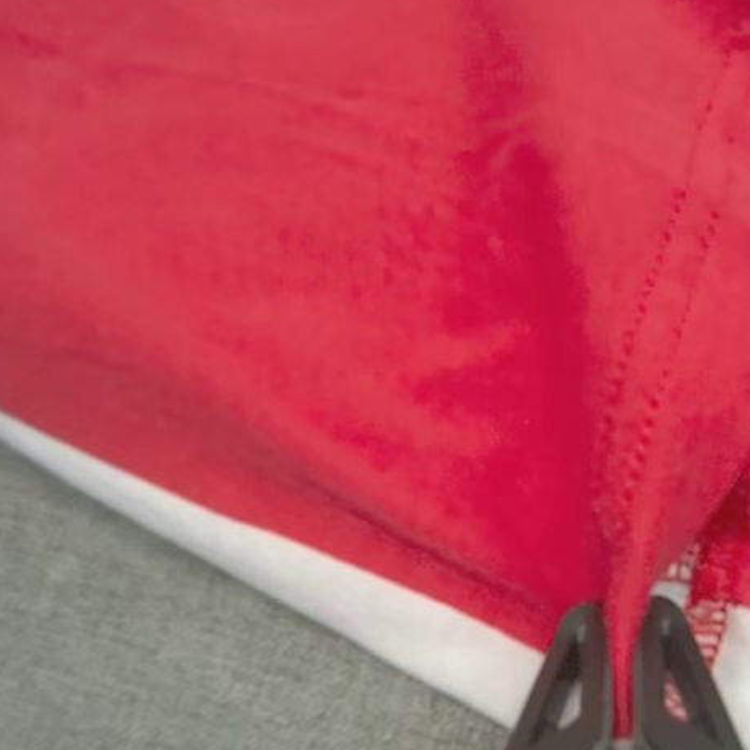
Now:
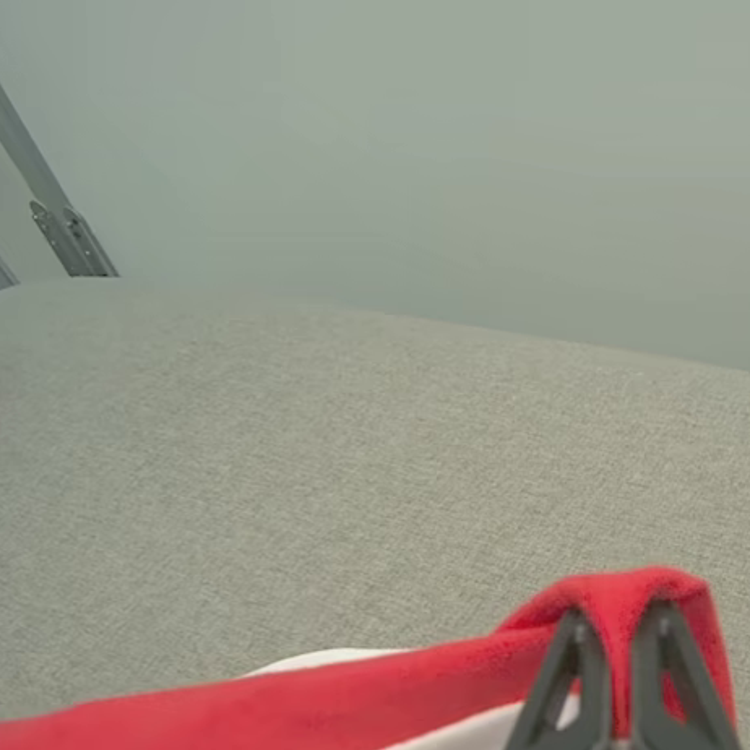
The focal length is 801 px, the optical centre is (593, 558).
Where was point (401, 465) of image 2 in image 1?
out of view
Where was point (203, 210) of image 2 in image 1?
out of view
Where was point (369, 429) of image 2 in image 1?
out of view
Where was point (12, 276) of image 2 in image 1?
out of view
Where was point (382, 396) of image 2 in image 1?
out of view
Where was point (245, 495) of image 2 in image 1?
out of view
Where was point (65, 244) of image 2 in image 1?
out of view
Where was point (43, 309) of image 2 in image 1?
out of view
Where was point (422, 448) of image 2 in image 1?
out of view
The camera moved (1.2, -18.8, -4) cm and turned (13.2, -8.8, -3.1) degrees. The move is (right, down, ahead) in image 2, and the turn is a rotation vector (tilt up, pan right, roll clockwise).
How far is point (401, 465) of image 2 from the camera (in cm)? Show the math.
Same point in image 1: out of view, so can't triangulate
Depth by eye ≈ 35.0 cm
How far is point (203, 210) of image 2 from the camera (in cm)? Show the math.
Same point in image 1: out of view, so can't triangulate
Depth by eye ≈ 85.3 cm
